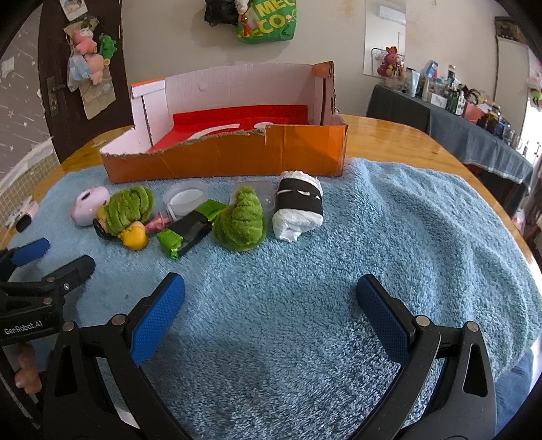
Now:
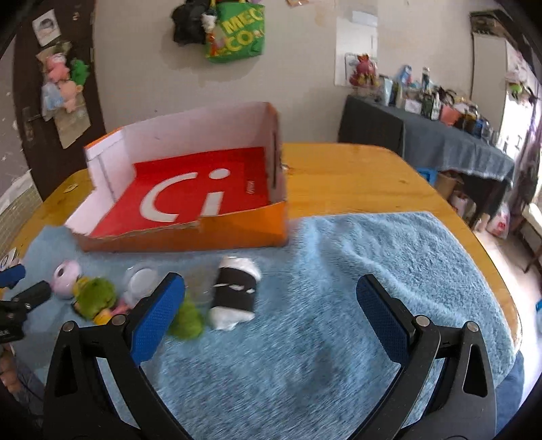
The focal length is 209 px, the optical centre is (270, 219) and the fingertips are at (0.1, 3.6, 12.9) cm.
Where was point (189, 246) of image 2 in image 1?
[239, 171]
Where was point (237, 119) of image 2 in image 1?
[282, 77]
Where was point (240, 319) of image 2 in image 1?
[308, 225]
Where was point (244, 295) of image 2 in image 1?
[312, 199]
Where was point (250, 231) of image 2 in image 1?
[311, 151]
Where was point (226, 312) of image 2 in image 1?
[295, 213]
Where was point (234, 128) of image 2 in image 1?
[278, 85]
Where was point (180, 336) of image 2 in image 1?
[234, 245]
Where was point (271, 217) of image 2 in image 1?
[333, 138]
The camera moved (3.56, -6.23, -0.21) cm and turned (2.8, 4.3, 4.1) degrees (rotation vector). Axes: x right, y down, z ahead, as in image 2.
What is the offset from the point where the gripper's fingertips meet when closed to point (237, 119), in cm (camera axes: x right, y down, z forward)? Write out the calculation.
Match in image 1: (282, 77)
Lens distortion: too large to triangulate
Depth by eye ≈ 29.7 cm
Right of the camera ≈ -5.1 cm
Down from the camera ≈ -15.6 cm
From the fingertips = (right, down, depth) - fingertips = (-5.1, -15.6, 29.7) - (0.1, 3.6, 12.9) = (-5.2, -19.2, 16.8) cm
Is that point where the fingertips would close? no
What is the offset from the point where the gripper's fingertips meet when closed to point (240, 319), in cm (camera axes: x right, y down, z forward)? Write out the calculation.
Match in image 1: (308, 225)
Lens distortion: too large to triangulate
Depth by eye ≈ 13.5 cm
Right of the camera ≈ -2.1 cm
Down from the camera ≈ 7.1 cm
From the fingertips = (right, down, depth) - fingertips = (-2.1, 7.1, 13.5) - (0.1, 3.6, 12.9) = (-2.2, 3.5, 0.6) cm
Is that point where the fingertips would close? no
